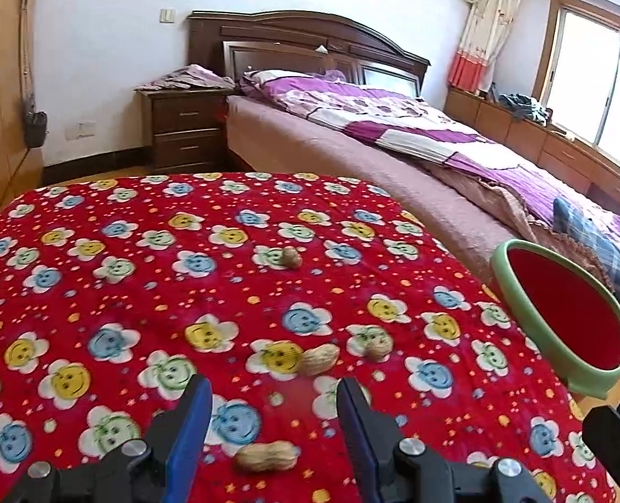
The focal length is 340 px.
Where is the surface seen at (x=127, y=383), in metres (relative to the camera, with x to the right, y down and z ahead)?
(-0.112, 0.079, 0.174)

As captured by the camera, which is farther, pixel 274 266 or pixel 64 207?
pixel 64 207

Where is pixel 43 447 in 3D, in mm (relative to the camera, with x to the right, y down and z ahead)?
(-151, 107, 122)

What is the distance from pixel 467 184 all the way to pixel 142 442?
102.9 centimetres

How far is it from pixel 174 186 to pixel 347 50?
234.7 cm

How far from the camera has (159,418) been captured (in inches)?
3.14

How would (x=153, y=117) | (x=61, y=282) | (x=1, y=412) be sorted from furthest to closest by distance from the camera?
(x=153, y=117) > (x=61, y=282) > (x=1, y=412)

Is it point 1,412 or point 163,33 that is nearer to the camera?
point 1,412

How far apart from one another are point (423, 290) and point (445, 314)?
3.7 centimetres

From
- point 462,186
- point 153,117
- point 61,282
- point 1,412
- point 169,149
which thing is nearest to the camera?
point 1,412

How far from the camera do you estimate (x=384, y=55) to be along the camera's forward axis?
2392 millimetres

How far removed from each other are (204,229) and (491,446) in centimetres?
32.2

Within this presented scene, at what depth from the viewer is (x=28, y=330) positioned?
184mm

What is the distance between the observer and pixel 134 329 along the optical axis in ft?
0.694

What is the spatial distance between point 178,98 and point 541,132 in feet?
9.421

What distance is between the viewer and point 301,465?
0.156 m

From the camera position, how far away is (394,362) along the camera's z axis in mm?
231

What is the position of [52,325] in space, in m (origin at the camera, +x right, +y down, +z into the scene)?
(-0.193, 0.050, 0.195)

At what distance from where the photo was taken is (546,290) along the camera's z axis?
43.8 centimetres

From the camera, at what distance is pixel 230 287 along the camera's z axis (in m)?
0.271

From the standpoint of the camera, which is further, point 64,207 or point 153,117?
point 153,117

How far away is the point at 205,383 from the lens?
106 millimetres

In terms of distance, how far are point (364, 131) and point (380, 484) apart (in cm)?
130.5
